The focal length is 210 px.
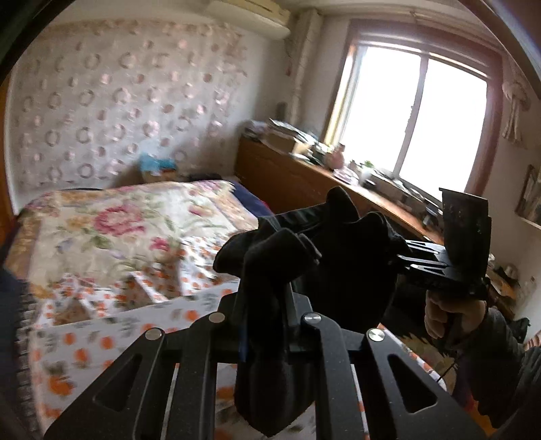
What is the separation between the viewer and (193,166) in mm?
1859

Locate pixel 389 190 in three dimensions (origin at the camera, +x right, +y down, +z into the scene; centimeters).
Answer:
(92.6, -28.2, 132.5)

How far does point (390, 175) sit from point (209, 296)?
163.1 cm

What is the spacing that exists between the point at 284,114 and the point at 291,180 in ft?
2.638

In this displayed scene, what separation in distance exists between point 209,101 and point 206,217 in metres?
1.242

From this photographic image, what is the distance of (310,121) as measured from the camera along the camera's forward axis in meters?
1.755

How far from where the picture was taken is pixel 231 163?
2.106 meters

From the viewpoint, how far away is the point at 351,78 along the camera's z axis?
1364 mm

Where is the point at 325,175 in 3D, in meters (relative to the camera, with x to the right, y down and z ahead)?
(0.435, -0.375, 1.389)

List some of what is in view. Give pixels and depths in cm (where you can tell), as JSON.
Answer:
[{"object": "bed", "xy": [118, 230], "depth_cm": 72.0}, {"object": "black garment", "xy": [314, 257]}]

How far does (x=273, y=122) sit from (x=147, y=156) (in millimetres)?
1114

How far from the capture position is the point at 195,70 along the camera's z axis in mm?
1313

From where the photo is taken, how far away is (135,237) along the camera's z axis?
0.722m

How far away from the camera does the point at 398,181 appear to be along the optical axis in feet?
4.439

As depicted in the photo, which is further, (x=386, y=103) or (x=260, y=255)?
(x=386, y=103)

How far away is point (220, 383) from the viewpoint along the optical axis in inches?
8.09

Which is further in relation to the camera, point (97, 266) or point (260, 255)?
point (97, 266)

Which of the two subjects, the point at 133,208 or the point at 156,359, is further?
the point at 133,208
